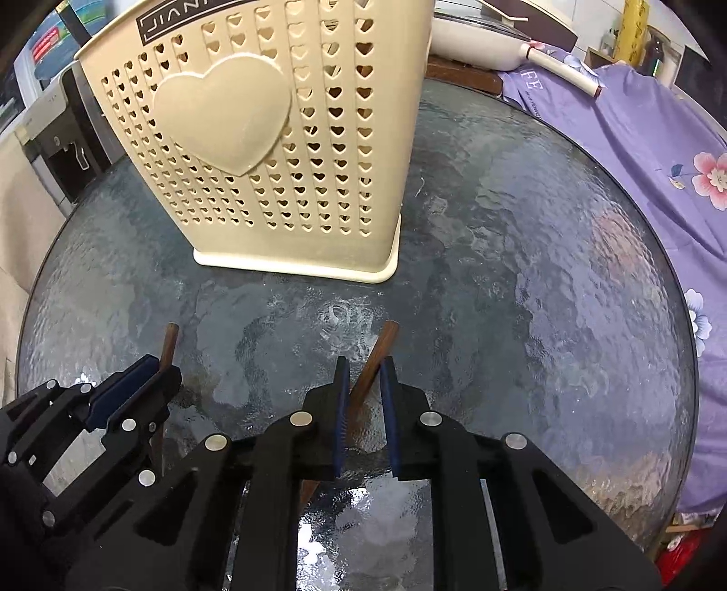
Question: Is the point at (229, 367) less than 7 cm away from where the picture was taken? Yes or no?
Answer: no

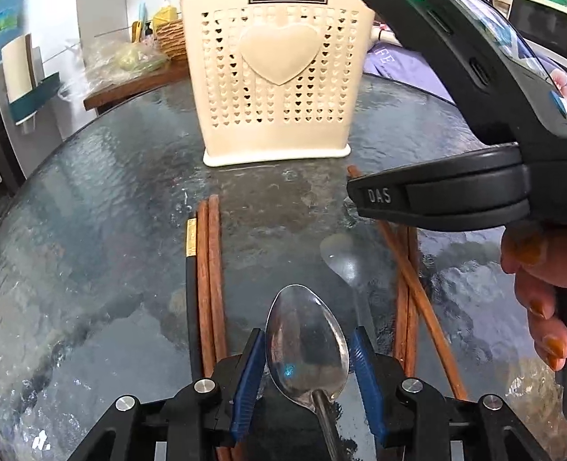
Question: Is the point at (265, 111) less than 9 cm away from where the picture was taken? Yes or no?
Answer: no

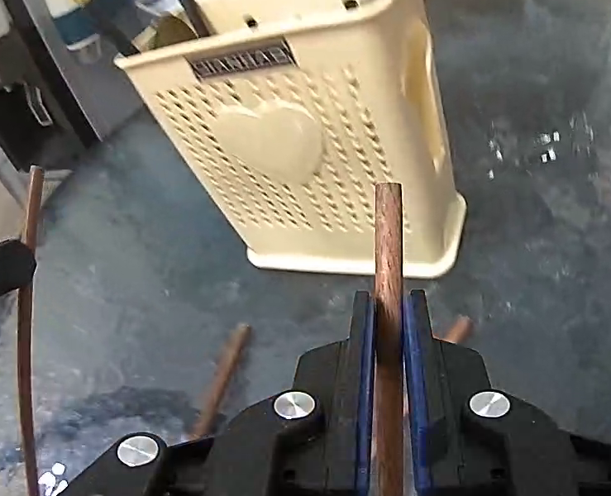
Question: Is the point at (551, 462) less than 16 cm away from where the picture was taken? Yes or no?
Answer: yes

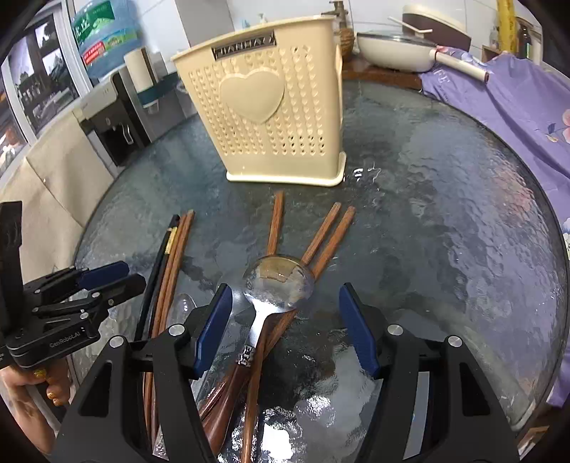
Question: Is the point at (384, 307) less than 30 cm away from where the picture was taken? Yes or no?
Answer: yes

